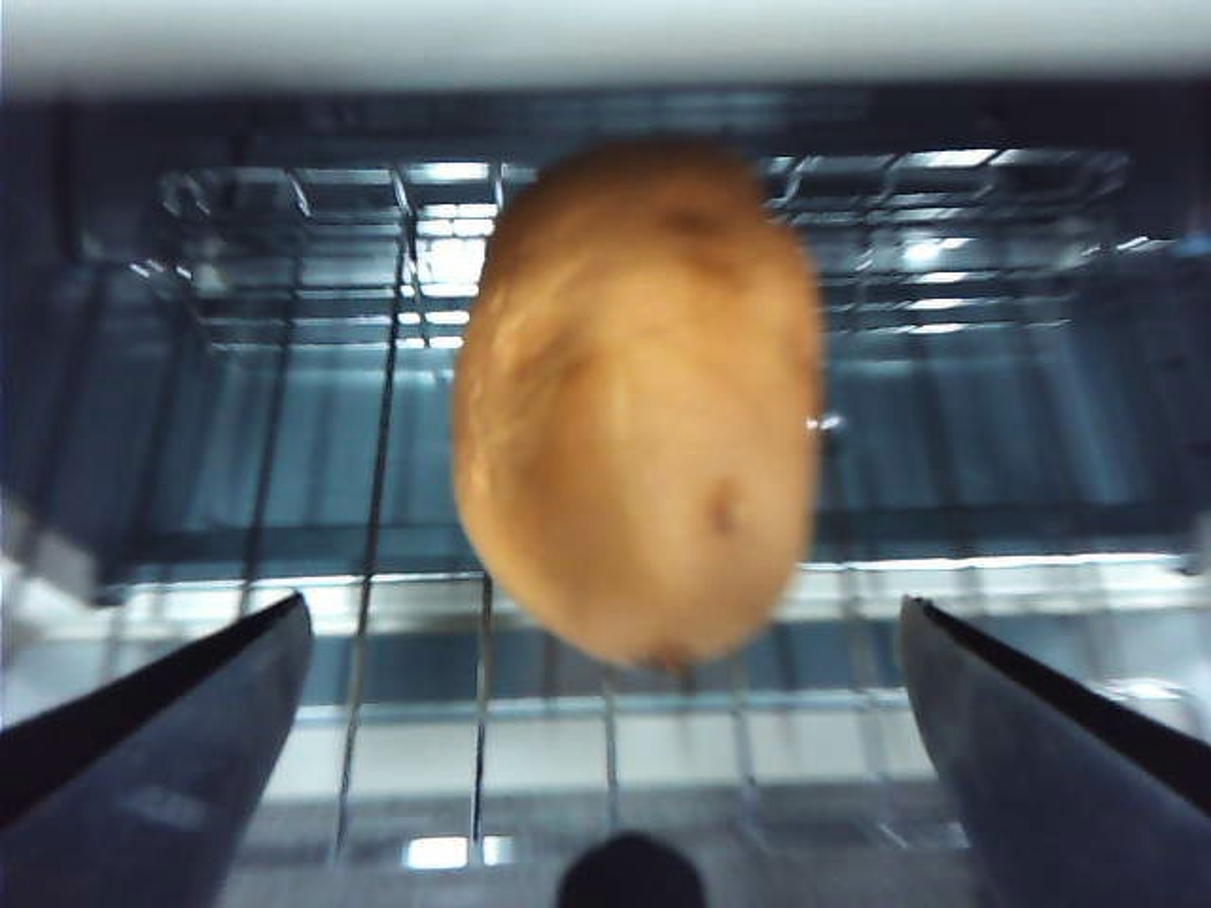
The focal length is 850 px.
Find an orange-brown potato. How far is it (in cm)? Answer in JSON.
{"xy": [642, 398], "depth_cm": 12.1}
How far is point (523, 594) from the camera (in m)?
0.135
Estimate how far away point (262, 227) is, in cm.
23.5
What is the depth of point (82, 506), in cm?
18.4
